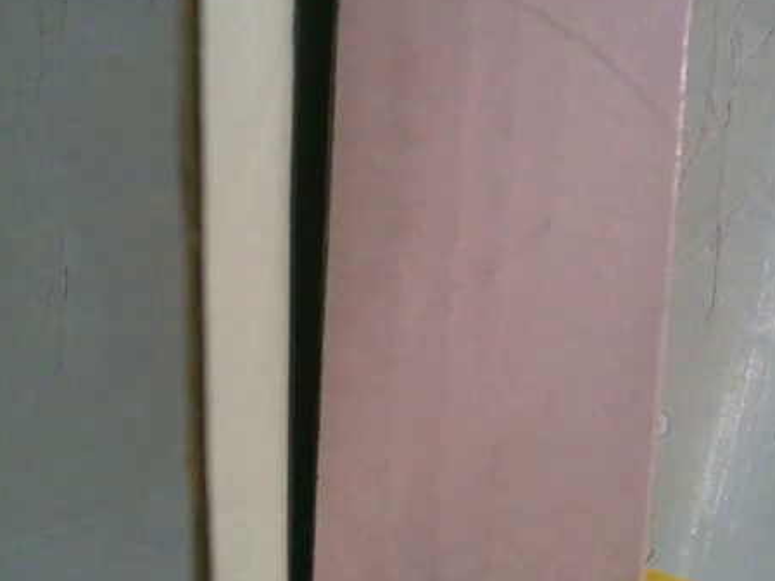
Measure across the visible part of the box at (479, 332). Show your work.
Real size ~ 2.9 cm
Edge pixels: (325, 325), (661, 341)
Apparent size = sqrt((661 - 325)**2 + (341 - 325)**2) = 336 px
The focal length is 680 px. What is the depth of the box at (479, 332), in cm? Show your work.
Depth = focal length * real size / apparent size = 680 * 2.9 / 336 = 5.9 cm
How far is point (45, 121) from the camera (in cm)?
18.2
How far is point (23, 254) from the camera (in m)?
0.185
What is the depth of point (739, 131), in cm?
18.5
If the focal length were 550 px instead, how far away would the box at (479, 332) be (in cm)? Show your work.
Depth = focal length * real size / apparent size = 550 * 2.9 / 336 = 4.7 cm
